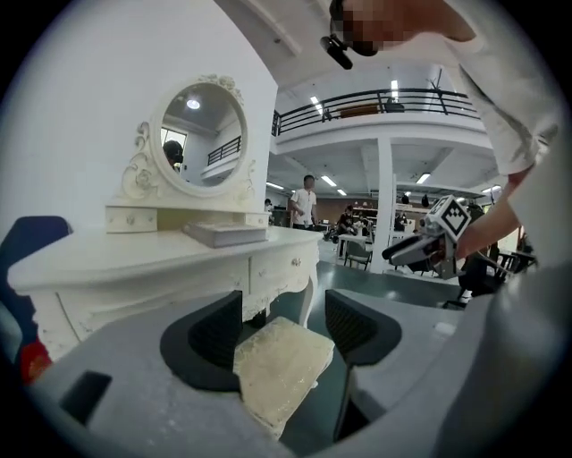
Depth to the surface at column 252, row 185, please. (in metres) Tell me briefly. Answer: 0.809 m or so.
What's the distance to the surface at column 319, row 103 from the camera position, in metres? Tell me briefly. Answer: Looks like 2.611 m.
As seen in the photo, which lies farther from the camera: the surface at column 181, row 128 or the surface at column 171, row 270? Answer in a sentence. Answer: It's the surface at column 181, row 128.
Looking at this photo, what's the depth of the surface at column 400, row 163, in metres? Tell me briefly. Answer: Estimated at 2.770 m.
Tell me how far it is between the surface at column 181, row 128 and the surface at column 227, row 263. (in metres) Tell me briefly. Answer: About 0.660 m apart.
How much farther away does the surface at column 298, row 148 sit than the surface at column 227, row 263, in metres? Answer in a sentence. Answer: The surface at column 298, row 148 sits 2.595 m further back.
